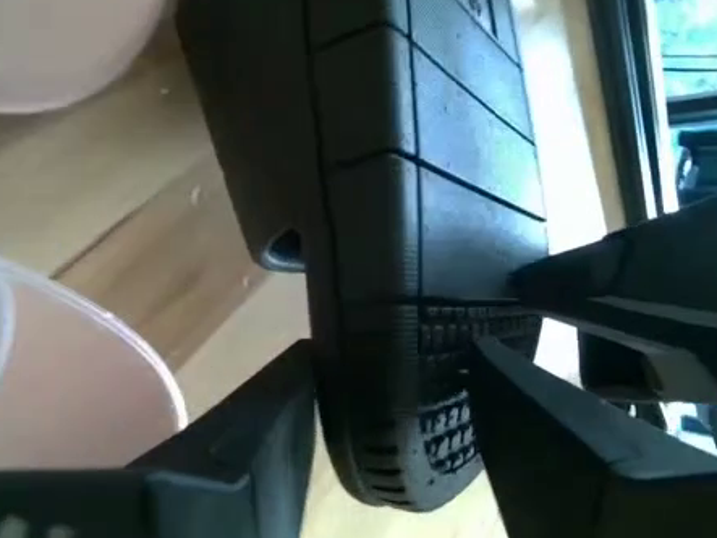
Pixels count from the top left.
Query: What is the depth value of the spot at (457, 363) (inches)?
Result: 4.2in
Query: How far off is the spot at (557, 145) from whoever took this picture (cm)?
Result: 36.8cm
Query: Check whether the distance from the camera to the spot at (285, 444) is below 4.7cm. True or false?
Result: false
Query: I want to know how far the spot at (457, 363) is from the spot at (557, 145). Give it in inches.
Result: 12.1in
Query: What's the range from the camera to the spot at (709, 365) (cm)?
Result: 14.1cm
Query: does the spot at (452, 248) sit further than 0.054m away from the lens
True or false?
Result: true
